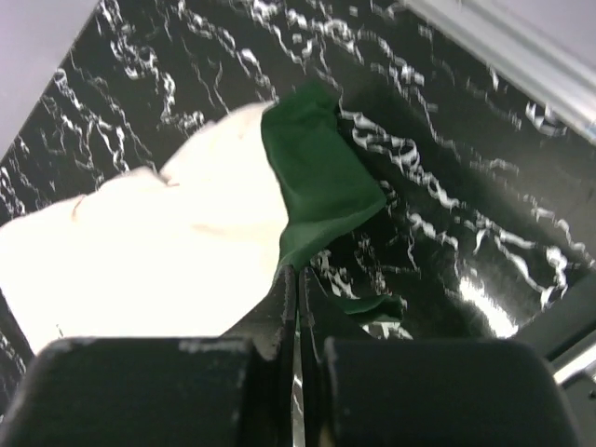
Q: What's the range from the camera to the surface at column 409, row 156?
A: 0.370 metres.
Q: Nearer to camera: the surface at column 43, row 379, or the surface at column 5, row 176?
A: The surface at column 43, row 379.
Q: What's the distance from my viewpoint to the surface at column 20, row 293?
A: 0.595 metres.
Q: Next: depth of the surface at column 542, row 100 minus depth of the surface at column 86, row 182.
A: -0.219 metres.
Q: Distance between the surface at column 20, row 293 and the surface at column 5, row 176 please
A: 0.206 metres.
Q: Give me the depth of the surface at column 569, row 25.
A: 0.310 metres.
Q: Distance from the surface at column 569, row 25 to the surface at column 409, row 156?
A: 0.169 metres.
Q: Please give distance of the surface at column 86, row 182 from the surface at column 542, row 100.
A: 0.589 metres.
